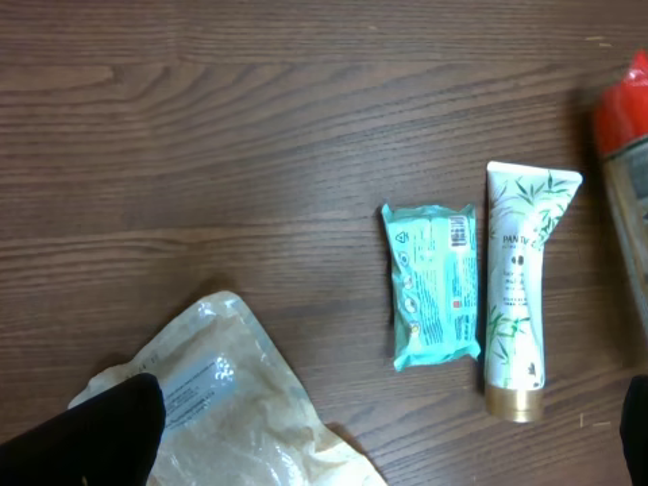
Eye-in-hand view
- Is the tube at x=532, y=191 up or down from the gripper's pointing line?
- In the tool frame, the vertical direction toward the tube at x=532, y=191 is down.
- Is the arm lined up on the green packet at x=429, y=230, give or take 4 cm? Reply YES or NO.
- NO
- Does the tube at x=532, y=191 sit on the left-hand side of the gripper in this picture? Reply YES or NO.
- NO
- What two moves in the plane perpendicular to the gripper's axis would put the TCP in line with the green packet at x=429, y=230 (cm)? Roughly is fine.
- To center the green packet at x=429, y=230 on the tool axis, the gripper moves 3 cm right and 7 cm down.
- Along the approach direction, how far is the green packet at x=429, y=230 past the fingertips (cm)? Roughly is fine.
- The forward offset of the green packet at x=429, y=230 from the gripper's fingertips along the tool axis is 25 cm.
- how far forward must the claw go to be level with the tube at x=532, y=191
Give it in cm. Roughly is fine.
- The forward offset of the tube at x=532, y=191 from the gripper's fingertips along the tool axis is 27 cm.
